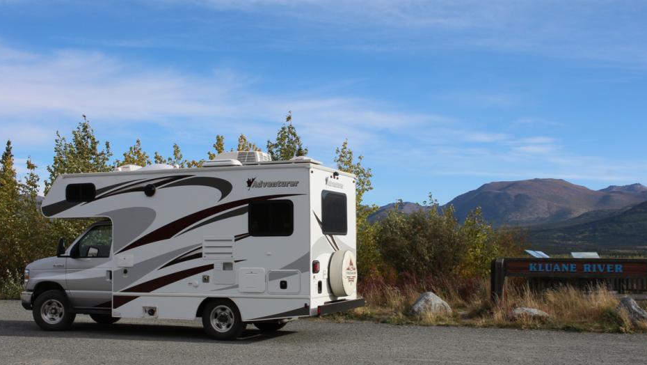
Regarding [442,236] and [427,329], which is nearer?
[427,329]

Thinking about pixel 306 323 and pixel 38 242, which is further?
pixel 38 242

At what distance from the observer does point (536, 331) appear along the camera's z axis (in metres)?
13.3

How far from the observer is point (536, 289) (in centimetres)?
1662

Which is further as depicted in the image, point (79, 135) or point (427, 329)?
point (79, 135)

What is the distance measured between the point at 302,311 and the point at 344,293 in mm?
1038

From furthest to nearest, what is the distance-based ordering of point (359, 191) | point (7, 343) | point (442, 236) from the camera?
point (359, 191), point (442, 236), point (7, 343)

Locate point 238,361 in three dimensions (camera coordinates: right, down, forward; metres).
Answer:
(-1.16, 2.47, 10.11)

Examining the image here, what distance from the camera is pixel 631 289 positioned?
50.6 ft

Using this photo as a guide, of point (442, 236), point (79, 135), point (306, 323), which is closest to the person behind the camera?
point (306, 323)

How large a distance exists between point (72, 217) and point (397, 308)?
277 inches

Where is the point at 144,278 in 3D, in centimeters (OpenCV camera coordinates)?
(-316, 169, 1297)

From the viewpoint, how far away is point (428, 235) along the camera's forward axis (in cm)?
1945

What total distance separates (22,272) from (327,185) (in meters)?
15.5

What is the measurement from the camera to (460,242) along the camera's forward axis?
1942 centimetres

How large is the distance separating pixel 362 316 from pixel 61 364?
23.6ft

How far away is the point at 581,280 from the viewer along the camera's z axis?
16.3 m

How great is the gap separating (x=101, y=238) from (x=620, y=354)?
9053mm

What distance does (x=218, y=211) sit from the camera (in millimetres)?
12559

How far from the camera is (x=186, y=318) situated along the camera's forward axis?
12.6 m

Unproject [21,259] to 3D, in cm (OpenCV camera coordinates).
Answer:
(-1000, 255, 2437)

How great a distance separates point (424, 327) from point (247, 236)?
4.09m

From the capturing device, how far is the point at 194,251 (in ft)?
41.5
